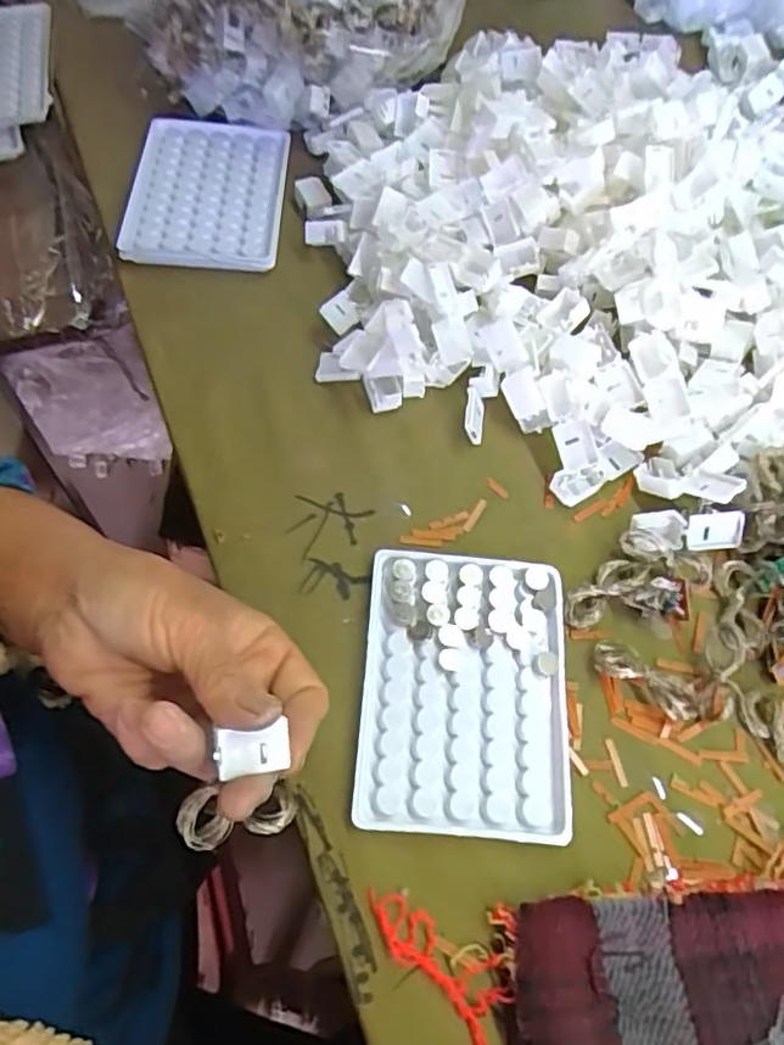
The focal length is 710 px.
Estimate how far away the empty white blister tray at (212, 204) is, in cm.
46.1
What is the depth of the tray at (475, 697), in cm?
33.0
